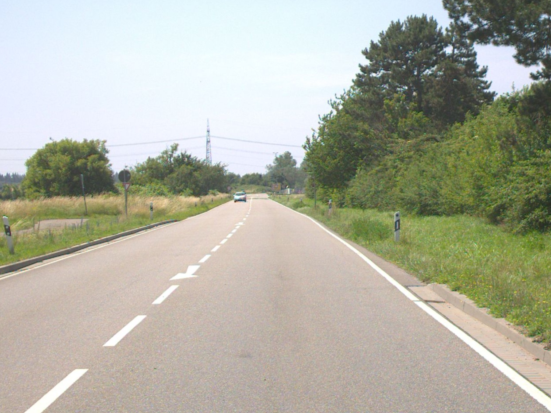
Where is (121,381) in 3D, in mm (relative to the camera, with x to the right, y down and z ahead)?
(-1258, 1420, 12465)

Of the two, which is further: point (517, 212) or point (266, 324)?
point (517, 212)

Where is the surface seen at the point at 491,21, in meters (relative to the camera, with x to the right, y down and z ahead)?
(6.08, -5.18, 42.49)

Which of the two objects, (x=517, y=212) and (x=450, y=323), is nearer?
(x=450, y=323)

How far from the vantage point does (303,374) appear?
12.7 meters

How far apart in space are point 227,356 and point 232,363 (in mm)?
551

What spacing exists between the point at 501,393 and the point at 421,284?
1324cm

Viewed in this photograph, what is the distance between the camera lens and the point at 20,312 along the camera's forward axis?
2081 centimetres

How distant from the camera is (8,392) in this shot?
470 inches

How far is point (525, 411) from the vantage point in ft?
34.6

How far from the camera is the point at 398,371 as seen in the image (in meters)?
12.9

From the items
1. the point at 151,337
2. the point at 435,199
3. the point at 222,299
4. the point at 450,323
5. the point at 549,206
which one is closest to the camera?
the point at 151,337

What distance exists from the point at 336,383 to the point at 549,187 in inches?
1073

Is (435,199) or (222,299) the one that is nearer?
(222,299)

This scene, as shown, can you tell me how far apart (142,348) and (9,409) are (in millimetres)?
4192

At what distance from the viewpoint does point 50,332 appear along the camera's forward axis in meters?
17.3

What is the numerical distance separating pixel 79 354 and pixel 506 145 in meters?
36.2

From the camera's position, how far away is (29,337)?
16.9 meters

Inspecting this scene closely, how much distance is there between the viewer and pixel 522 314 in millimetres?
16711

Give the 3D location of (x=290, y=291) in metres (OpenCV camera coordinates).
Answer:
(0.23, 1.30, 23.21)

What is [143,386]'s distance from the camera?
12140 millimetres

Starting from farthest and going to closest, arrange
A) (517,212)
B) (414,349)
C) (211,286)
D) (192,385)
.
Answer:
(517,212), (211,286), (414,349), (192,385)

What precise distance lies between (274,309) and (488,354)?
608 cm
